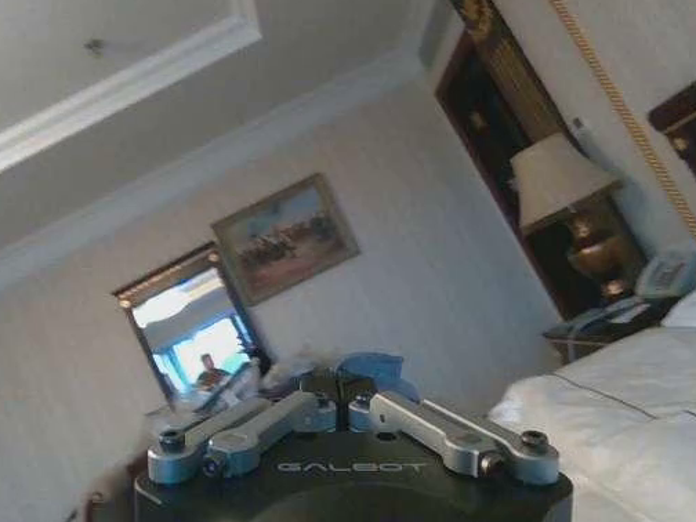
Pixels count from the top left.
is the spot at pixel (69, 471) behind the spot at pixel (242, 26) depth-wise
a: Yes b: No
a
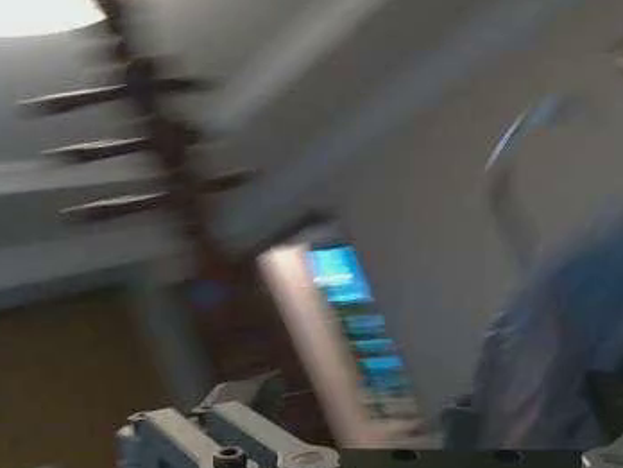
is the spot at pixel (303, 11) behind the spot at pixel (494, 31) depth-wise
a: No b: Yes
a
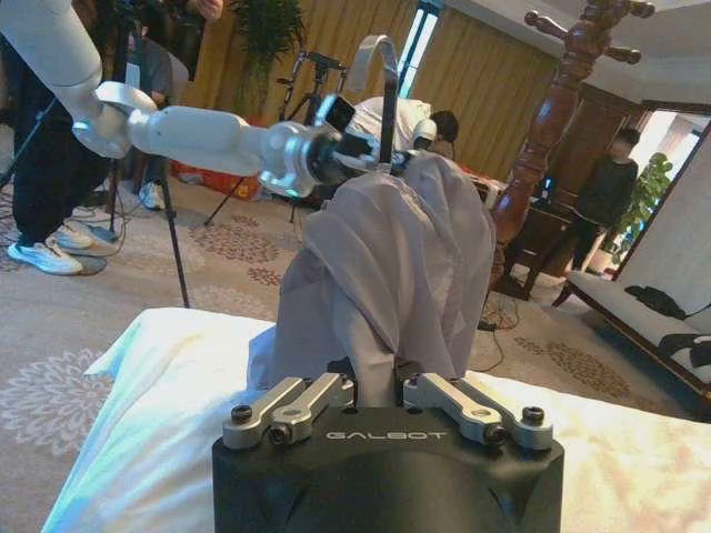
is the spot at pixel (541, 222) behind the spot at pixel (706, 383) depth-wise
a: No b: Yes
b
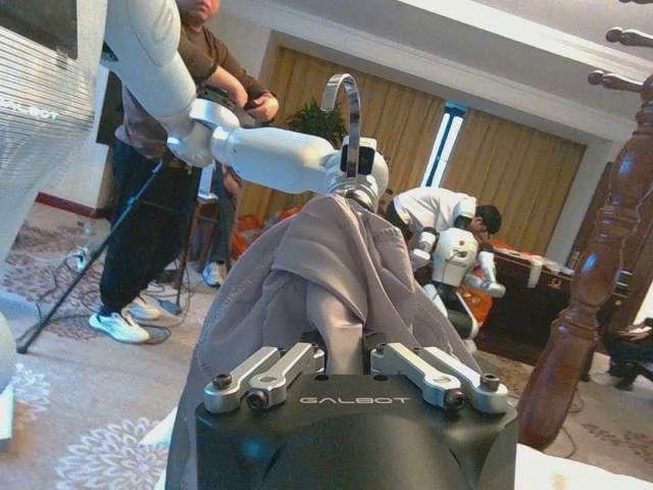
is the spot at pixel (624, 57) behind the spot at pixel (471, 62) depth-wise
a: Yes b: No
b
